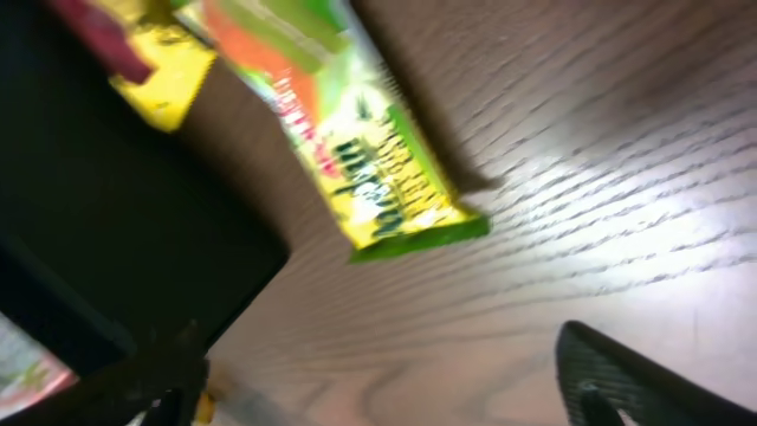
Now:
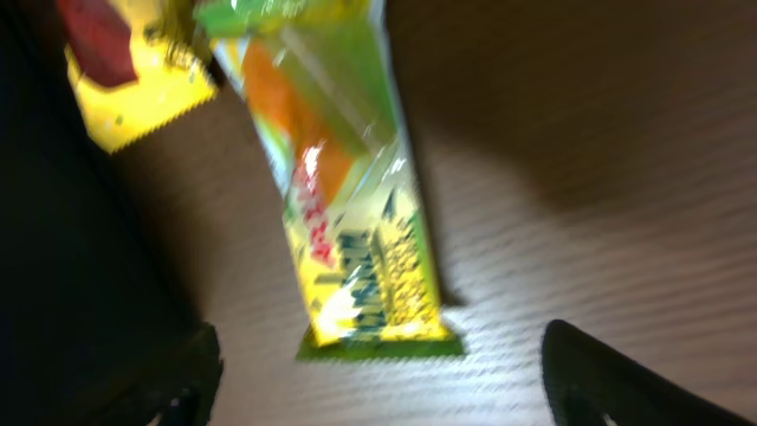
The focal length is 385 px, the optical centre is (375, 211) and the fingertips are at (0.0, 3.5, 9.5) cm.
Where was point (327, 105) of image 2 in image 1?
[276, 34]
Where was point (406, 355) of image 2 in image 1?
[437, 243]
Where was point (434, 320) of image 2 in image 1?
[446, 206]
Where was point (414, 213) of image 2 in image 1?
[391, 109]
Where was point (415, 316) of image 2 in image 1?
[427, 206]
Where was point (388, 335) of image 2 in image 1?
[409, 228]
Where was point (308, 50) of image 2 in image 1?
out of view
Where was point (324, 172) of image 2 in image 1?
[301, 96]
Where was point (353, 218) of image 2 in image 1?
[338, 130]
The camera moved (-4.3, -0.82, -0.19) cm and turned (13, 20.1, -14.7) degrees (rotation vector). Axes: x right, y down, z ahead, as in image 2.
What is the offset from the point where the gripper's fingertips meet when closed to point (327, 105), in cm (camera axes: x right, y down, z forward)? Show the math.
Same point in image 1: (276, 34)
Lens distortion: small
With the camera's turn undone = (276, 34) rotated by (-13, -20.1, 14.7) degrees = (172, 77)
Shift in x = 172 - 327 = -155 px
Pixels from centre = 172 - 375 = -203 px
Depth = (focal length × move right - pixels from centre × move ahead) / shift = (385 × (-4.3) - (-203) × (-0.19)) / (-155) = (-1655.5 - 38.57) / (-155) = -1694.07 / (-155) = 10.9 cm
Right of the camera = (x - centre x) × depth / focal length = (327 - 375) × 10.9 / 385 = -1.4 cm
Down from the camera = (y - centre y) × depth / focal length = (105 - 211) × 10.9 / 385 = -3.0 cm
From the fingertips = (right, down, depth) - fingertips = (-1.4, -3.0, 10.9) - (0.0, 3.5, 9.5) = (-1.4, -6.5, 1.4) cm
Between the fingers? no
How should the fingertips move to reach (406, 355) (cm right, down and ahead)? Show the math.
Same point in image 1: (437, 243)
Lens distortion: small
With the camera's turn undone = (437, 243) rotated by (-13, -20.1, 14.7) degrees = (278, 333)
Shift in x = 278 - 406 = -128 px
Pixels from centre = 278 - 375 = -97 px
Depth = (focal length × move right - pixels from centre × move ahead) / shift = (385 × (-4.3) - (-97) × (-0.19)) / (-128) = (-1655.5 - 18.43) / (-128) = -1673.93 / (-128) = 13.1 cm
Right of the camera = (x - centre x) × depth / focal length = (406 - 375) × 13.1 / 385 = 1.1 cm
Down from the camera = (y - centre y) × depth / focal length = (355 - 211) × 13.1 / 385 = 4.9 cm
From the fingertips = (right, down, depth) - fingertips = (1.1, 4.9, 13.1) - (0.0, 3.5, 9.5) = (1.1, 1.4, 3.6) cm
Between the fingers? no
